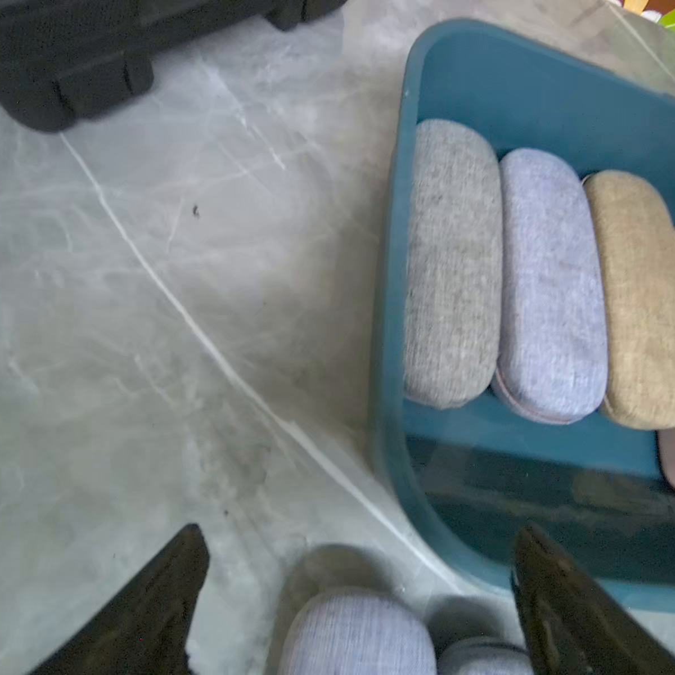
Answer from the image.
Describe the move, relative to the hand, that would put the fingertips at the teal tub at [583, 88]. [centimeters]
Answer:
13cm to the right; 11cm up; 20cm forward
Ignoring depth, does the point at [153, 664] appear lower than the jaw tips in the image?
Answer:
yes
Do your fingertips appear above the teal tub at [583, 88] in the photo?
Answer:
no
